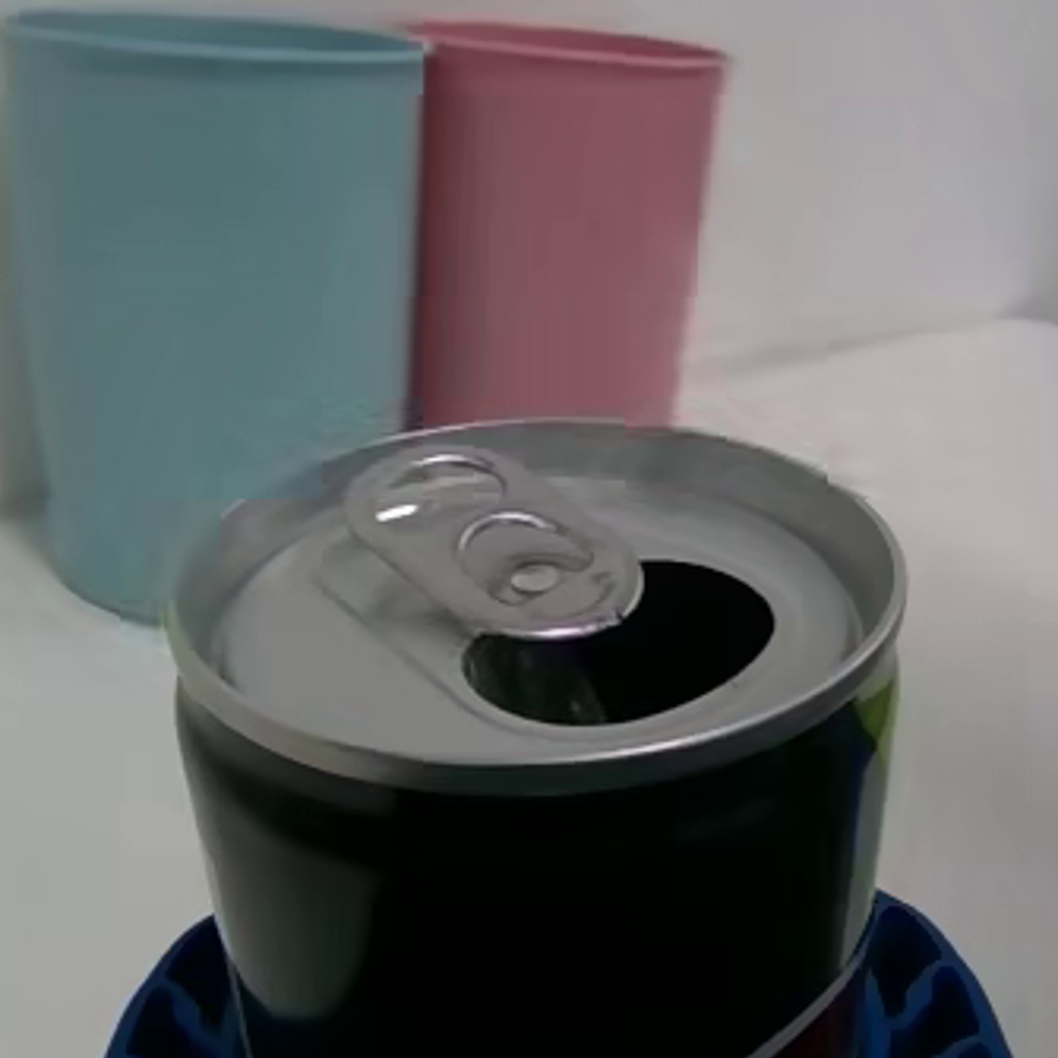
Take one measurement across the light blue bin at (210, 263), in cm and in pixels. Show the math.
Actual size ≈ 14.8 cm
Opposite edges: (24, 310), (409, 326)
Size in pixels = √((409 - 24)² + (326 - 310)²) = 385 px
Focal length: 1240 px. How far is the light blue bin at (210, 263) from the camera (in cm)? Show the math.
Depth = focal length × actual size / size in pixels = 1240 × 14.8 / 385 = 47.7 cm
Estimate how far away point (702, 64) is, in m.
0.538
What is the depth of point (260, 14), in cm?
56.9
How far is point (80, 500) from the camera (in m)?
0.497
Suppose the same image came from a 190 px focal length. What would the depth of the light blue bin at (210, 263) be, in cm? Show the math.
Depth = focal length × actual size / size in pixels = 190 × 14.8 / 385 = 7.3 cm
